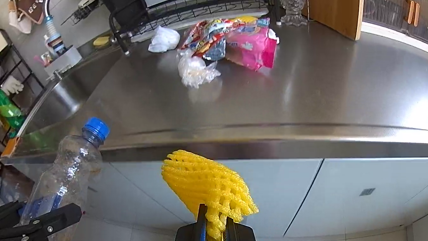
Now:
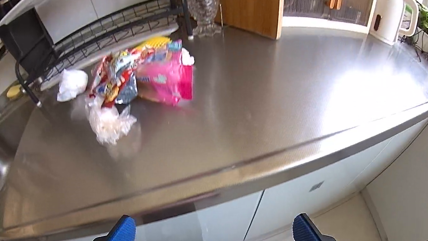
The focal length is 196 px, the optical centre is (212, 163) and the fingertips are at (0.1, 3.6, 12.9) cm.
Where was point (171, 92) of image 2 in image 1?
[255, 59]
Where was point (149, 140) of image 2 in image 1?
[227, 96]
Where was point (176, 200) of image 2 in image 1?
[238, 139]
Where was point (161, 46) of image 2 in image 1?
[251, 22]
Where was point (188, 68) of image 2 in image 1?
[272, 41]
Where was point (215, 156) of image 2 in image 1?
[281, 115]
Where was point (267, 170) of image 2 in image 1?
[325, 135]
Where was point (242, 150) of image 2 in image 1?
[306, 116]
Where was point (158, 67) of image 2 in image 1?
[247, 36]
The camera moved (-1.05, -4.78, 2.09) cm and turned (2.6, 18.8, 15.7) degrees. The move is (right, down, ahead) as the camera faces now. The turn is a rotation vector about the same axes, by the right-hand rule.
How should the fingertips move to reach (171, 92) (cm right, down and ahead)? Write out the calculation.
Same point in image 1: (255, 59)
Lens distortion: too large to triangulate
Depth ~ 23.1 cm
Right of the camera ~ -5.0 cm
Down from the camera ~ -8.8 cm
From the fingertips = (right, down, depth) - fingertips = (-5.0, -8.8, 23.1) - (0.1, 3.6, 12.9) = (-5.1, -12.4, 10.2) cm
Between the fingers? no
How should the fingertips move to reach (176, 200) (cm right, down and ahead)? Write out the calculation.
Same point in image 1: (238, 139)
Lens distortion: small
Corrected for the turn = (238, 139) rotated by (-2.6, -18.8, -15.7) degrees = (167, 150)
Parallax in y = 150 - 200 = -50 px
Pixels from centre = 150 - 163 = -13 px
Depth = (focal length * move down - pixels from centre * move ahead) / parallax = (196 * (-4.78) - (-13) * 2.09) / (-50) = (-936.88 - (-27.17)) / (-50) = -909.71 / (-50) = 18.2 cm
Right of the camera = (x - centre x) * depth / focal length = (176 - 212) * 18.2 / 196 = -3.3 cm
Down from the camera = (y - centre y) * depth / focal length = (200 - 163) * 18.2 / 196 = 3.4 cm
From the fingertips = (right, down, depth) - fingertips = (-3.3, 3.4, 18.2) - (0.1, 3.6, 12.9) = (-3.4, -0.2, 5.3) cm
Between the fingers? no
